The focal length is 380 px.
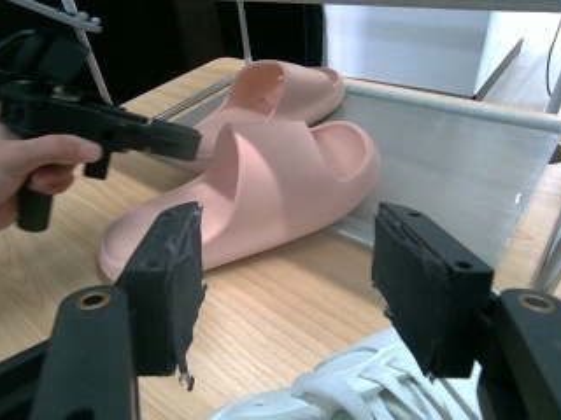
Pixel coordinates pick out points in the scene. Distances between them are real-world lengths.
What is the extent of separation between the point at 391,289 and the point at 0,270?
0.378 metres

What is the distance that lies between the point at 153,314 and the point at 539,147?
43.8 centimetres

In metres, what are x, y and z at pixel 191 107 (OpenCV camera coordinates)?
(-0.132, -0.153, 0.560)

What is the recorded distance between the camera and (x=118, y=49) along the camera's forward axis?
4.070ft

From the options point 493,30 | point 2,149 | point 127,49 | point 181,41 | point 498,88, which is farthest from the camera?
point 498,88

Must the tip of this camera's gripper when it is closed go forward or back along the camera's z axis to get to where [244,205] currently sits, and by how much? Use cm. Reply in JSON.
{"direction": "forward", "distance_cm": 16.9}

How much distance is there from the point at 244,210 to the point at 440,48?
5.469 feet

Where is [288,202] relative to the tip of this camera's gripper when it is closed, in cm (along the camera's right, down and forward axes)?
(0.4, -1.2, 18.0)

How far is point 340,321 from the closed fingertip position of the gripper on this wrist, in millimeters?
177

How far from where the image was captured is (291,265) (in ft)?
1.022

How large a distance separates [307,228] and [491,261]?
0.457ft

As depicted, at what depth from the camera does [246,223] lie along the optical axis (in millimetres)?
288

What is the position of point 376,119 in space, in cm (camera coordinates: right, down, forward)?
(11.5, -10.9, 47.0)

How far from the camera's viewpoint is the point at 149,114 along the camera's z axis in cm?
55.5

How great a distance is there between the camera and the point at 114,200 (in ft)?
1.321

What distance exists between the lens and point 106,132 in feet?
0.831

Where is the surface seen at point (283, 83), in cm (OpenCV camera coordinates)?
(0.2, -13.9, 41.7)

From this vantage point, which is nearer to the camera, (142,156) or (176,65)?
(142,156)

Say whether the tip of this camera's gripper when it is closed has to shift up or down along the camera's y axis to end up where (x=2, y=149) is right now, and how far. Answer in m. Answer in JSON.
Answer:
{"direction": "up", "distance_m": 0.046}

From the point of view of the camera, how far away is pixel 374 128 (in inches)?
17.96

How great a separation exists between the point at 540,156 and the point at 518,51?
2136 millimetres

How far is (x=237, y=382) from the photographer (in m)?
0.242

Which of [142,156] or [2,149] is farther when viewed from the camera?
[142,156]

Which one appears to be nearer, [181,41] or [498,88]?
[181,41]

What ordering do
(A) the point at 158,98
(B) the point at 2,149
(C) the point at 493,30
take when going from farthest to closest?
(C) the point at 493,30 > (A) the point at 158,98 > (B) the point at 2,149

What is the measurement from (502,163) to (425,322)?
0.362 m

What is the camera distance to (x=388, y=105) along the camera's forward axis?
49.3 centimetres
